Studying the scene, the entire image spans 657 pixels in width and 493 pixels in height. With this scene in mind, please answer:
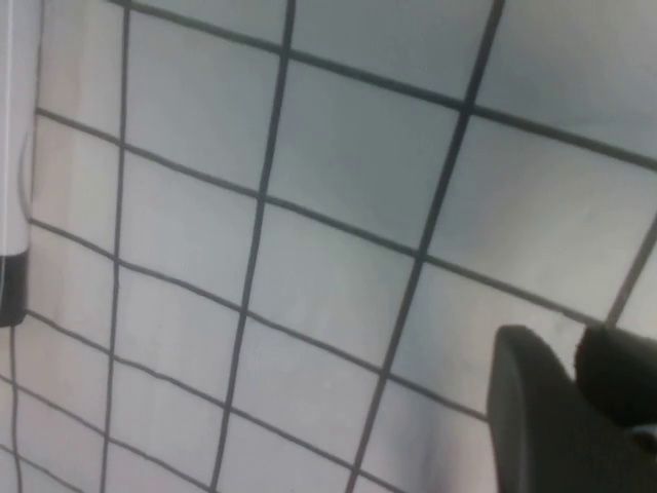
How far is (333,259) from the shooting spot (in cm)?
19.1

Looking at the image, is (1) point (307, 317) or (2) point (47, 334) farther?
(2) point (47, 334)

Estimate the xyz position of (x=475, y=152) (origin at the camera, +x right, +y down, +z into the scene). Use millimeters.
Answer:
(41, -26, 162)

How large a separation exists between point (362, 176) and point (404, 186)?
13 millimetres

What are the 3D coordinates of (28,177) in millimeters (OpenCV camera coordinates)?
(-101, -26, 216)

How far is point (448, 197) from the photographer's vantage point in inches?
6.68

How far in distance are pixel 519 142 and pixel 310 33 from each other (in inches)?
2.47

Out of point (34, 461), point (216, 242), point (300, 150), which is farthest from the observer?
point (34, 461)

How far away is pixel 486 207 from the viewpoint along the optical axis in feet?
0.546

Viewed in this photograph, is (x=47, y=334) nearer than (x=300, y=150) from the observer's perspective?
No

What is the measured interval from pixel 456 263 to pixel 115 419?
0.161m

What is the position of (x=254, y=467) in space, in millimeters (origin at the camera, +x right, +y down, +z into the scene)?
(-25, 81, 234)

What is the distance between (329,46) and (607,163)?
0.252 feet

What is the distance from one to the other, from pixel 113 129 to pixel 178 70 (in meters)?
0.033

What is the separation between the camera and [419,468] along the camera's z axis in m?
0.202

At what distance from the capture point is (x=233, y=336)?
0.215 meters

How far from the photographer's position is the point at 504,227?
16.6cm

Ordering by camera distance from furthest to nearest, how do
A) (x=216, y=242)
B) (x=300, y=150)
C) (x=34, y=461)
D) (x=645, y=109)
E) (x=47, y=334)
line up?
(x=34, y=461) > (x=47, y=334) > (x=216, y=242) > (x=300, y=150) > (x=645, y=109)

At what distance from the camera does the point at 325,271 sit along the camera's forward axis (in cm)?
19.3

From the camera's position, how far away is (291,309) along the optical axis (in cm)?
20.3

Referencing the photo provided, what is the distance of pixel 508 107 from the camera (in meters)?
0.155

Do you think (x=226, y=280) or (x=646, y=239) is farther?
(x=226, y=280)

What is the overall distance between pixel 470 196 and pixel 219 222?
81mm
